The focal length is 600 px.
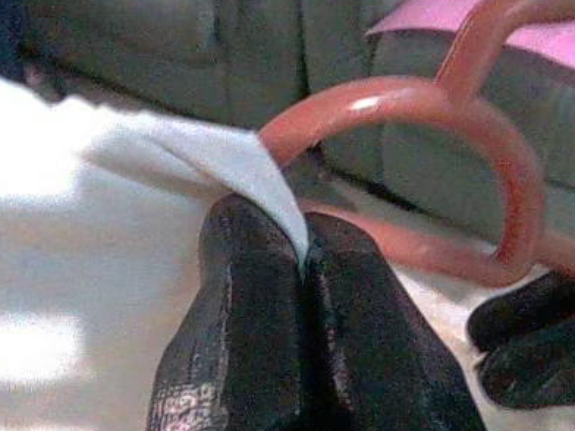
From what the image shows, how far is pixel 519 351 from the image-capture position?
16.8cm

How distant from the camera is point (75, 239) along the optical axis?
10.5cm

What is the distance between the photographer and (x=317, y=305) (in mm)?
71

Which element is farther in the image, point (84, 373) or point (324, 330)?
point (84, 373)

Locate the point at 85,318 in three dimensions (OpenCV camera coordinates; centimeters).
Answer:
(-4.0, 2.0, 11.3)

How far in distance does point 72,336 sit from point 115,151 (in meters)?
0.043

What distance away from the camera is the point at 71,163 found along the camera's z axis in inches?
3.88

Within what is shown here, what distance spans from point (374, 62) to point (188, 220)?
0.967 meters

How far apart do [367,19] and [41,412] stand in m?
0.982

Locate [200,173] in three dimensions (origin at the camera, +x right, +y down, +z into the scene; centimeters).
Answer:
(-1.4, -0.6, 9.1)

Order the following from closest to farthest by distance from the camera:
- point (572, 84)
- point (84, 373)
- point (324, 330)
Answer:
point (324, 330)
point (84, 373)
point (572, 84)

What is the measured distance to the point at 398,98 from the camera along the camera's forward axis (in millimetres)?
106

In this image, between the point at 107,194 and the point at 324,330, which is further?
the point at 107,194

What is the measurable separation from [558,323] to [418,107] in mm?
91

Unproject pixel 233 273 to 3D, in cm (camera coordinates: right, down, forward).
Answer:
(-0.7, 0.7, 7.0)

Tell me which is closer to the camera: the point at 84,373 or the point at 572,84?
the point at 84,373

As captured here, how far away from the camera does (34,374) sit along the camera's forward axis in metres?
0.119

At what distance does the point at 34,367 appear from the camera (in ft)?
0.390

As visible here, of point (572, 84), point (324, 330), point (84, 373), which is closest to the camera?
point (324, 330)

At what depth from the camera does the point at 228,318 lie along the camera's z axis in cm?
6.4

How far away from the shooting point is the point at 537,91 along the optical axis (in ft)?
2.836

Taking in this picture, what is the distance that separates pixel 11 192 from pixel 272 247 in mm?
54

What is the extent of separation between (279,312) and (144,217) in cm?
4.2
